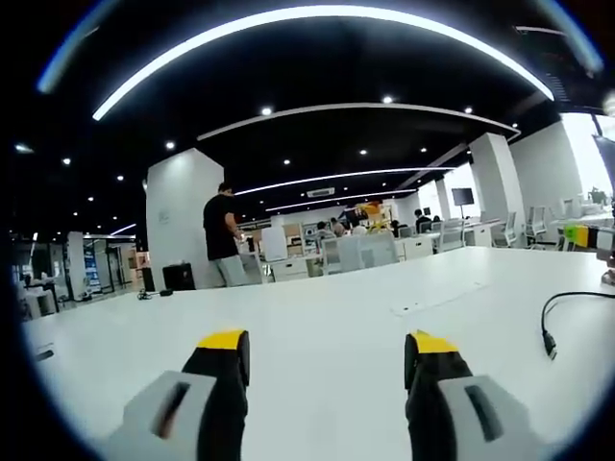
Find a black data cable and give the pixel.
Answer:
(549,342)

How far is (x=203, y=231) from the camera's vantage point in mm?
2463

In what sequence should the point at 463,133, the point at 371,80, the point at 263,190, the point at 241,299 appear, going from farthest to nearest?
the point at 263,190 > the point at 463,133 > the point at 371,80 > the point at 241,299

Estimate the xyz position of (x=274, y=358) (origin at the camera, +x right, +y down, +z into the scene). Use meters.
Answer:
(-0.082, 0.206, 0.291)

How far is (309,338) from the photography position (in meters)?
0.36

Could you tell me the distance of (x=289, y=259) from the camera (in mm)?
2289

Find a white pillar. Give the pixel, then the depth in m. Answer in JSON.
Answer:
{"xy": [183, 216], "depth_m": 2.216}

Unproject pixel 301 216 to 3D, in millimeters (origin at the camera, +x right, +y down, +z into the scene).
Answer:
(-569, -531, 5320)

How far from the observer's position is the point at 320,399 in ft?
0.61

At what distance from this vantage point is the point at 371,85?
7.127 ft

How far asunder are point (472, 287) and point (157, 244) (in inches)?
126.87

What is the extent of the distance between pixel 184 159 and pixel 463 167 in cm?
678.1

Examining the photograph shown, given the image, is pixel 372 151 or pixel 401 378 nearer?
pixel 401 378

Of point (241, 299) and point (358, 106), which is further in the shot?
point (358, 106)

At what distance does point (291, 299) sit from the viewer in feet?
2.15

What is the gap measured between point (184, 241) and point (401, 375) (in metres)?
2.77

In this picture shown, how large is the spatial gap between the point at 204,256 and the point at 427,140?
4852 millimetres

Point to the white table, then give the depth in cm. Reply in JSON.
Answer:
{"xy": [336, 308], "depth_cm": 50.6}

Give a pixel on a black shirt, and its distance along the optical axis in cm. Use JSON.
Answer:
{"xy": [224, 236], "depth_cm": 200.6}

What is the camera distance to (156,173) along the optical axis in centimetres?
215.5

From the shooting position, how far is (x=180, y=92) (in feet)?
5.09
